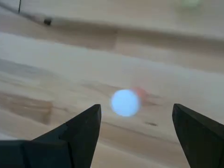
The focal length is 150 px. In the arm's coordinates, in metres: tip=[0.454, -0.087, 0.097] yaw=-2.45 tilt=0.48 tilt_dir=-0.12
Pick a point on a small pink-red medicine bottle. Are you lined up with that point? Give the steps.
Small pink-red medicine bottle: at (124, 102)
Going straight down, the gripper lands at: (156, 97)
Offset right in the image ≈ -0.023 m
Offset up in the image ≈ 0.000 m
Image right, in the arm's axes = (cos(yaw), sin(yaw)) = (cos(-2.45), sin(-2.45)) = (-0.770, -0.638)
Image up, in the arm's axes = (-sin(yaw), cos(yaw)) = (0.638, -0.770)
Move = offset right × image right + offset up × image up = -0.023 × (-0.770, -0.638) + 0.000 × (0.638, -0.770) = (0.018, 0.015) m
Target = tip + move = (0.454, -0.087) + (0.018, 0.015) = (0.472, -0.072) m
Distance to move = √(0.018² + 0.015²) = 0.023 m
Lined up (within 0.02 m)? 0.023 ≥ 0.02, so no
